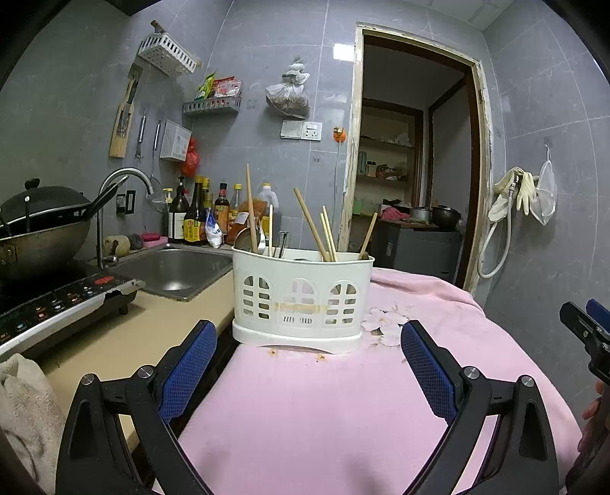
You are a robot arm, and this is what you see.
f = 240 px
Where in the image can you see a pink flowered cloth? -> column 324, row 411
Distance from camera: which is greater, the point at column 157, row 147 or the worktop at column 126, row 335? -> point at column 157, row 147
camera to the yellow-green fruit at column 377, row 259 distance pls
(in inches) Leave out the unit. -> yellow-green fruit not visible
